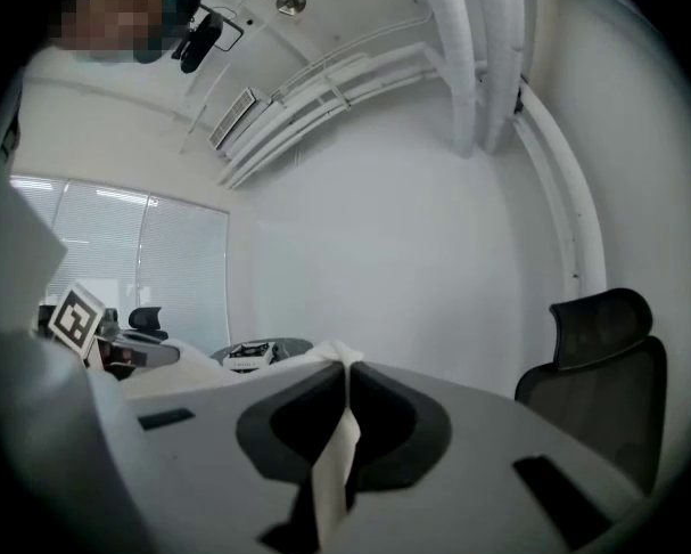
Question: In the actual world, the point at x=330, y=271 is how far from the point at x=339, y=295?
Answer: approx. 227 millimeters

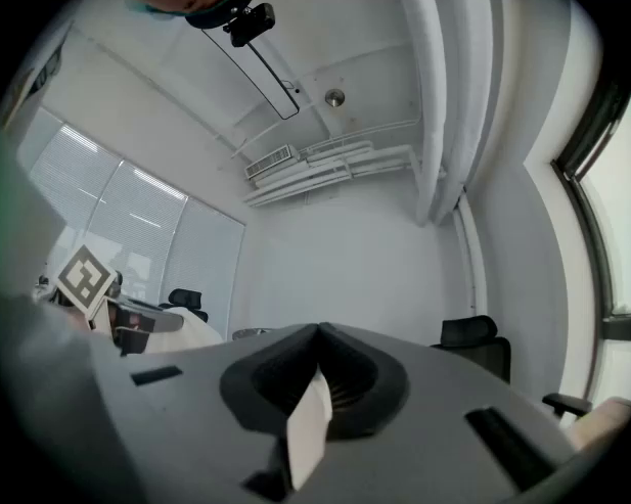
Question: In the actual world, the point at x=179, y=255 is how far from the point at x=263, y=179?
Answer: approx. 1687 millimeters

